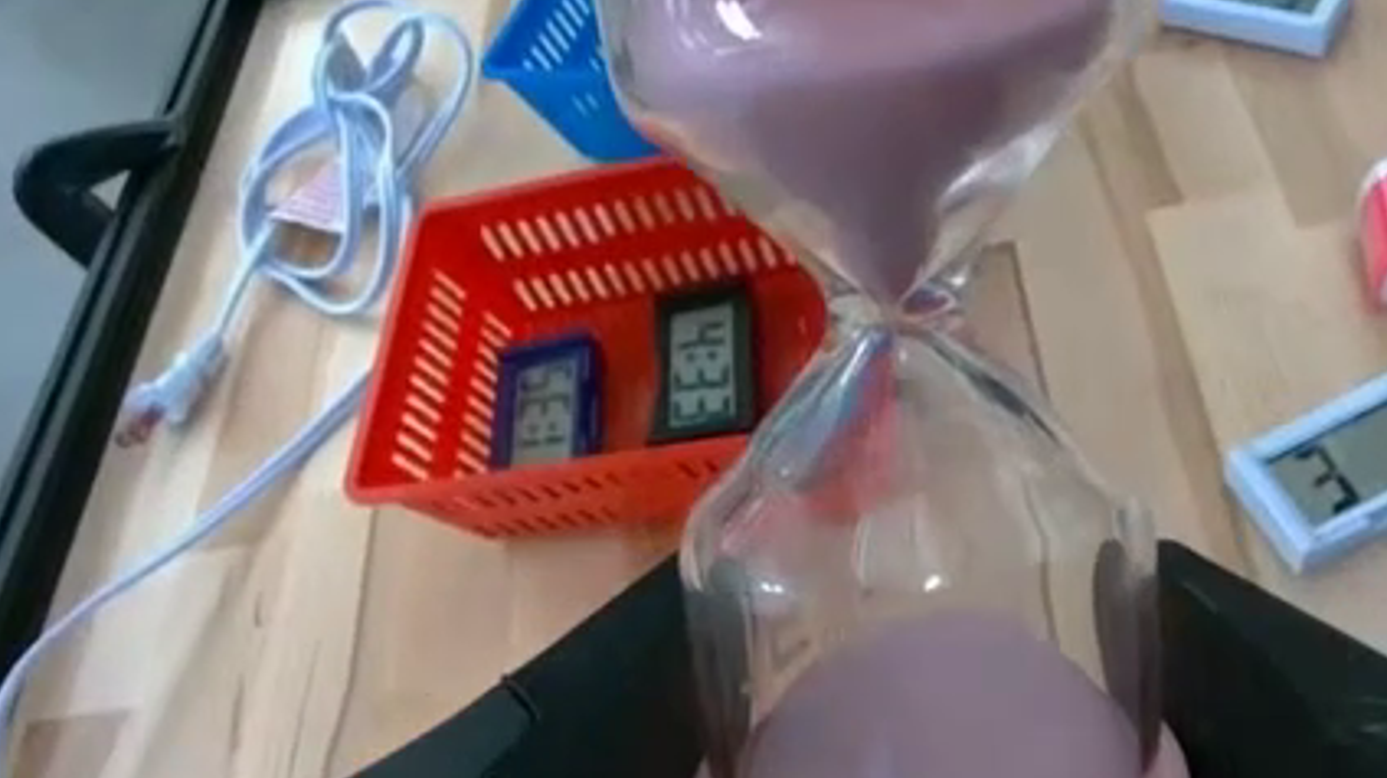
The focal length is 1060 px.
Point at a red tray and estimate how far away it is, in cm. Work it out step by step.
Position in the image: (482, 361)
Opposite edges: (552, 532), (644, 164)
Span in pixels = √((644 − 552)² + (532 − 164)²) = 379 px
True span ≈ 12.0 cm
Distance = focal length × true span / span in pixels = 1060 × 12.0 / 379 = 33.6 cm
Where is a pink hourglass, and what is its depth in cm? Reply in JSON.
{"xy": [907, 361], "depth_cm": 7.5}
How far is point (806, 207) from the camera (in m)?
0.075
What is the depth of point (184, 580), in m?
0.368
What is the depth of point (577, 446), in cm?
34.0
